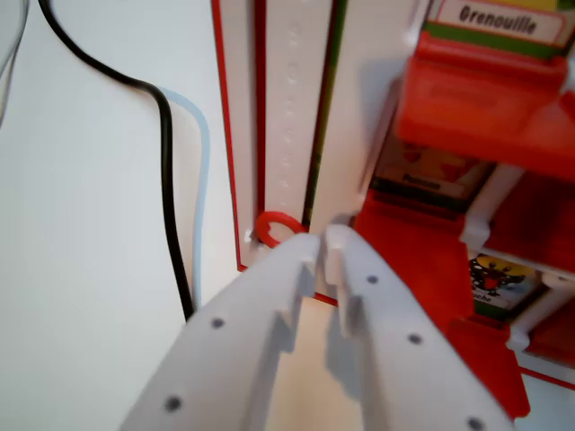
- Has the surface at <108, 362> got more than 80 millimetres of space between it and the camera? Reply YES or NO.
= YES
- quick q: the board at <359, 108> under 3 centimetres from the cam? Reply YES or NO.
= NO
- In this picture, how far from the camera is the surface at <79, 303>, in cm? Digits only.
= 15.6
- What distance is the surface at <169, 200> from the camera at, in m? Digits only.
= 0.128
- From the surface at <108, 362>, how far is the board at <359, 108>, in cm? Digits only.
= 16.3
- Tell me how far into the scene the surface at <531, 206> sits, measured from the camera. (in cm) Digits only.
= 7.1
